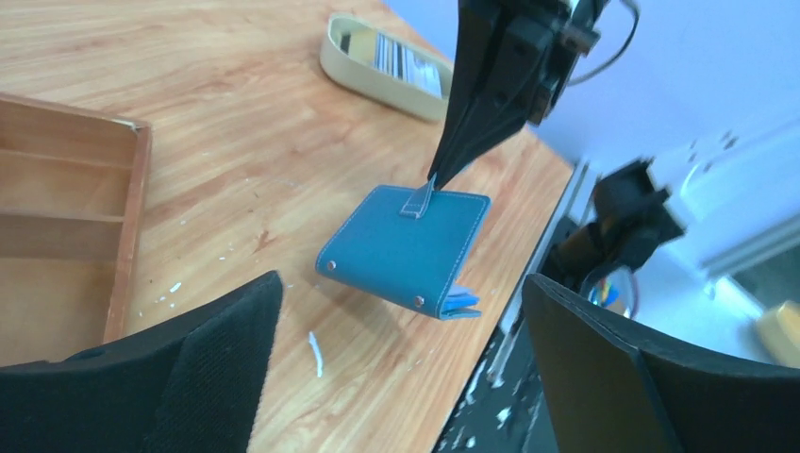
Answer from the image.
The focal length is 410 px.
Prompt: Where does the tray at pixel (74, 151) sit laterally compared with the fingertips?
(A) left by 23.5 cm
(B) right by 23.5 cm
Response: (A)

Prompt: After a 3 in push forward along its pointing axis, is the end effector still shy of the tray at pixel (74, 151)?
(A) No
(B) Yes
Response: (B)

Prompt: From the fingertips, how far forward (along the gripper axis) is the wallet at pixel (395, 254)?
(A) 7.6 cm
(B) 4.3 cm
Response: (A)

